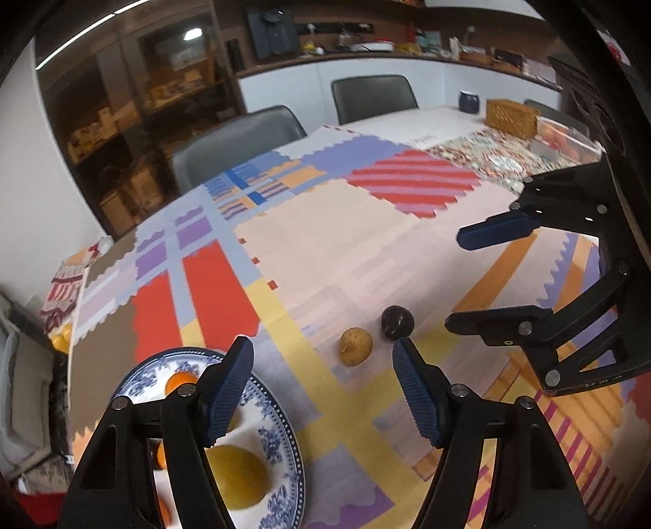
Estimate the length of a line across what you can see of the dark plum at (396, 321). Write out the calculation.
True size ≈ 2.7 cm
Edges: (380, 327), (413, 316)
Size in the image = √((413 − 380)² + (327 − 316)²) = 35 px
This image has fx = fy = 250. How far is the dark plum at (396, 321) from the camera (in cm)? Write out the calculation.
Distance from the camera = focal length × true size ÷ size in the image = 250 × 2.7 ÷ 35 = 19.3 cm
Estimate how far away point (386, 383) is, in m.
0.17
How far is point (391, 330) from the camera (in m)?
0.18
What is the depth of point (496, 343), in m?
0.10
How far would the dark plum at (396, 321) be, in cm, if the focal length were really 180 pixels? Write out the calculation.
Distance from the camera = focal length × true size ÷ size in the image = 180 × 2.7 ÷ 35 = 13.9 cm
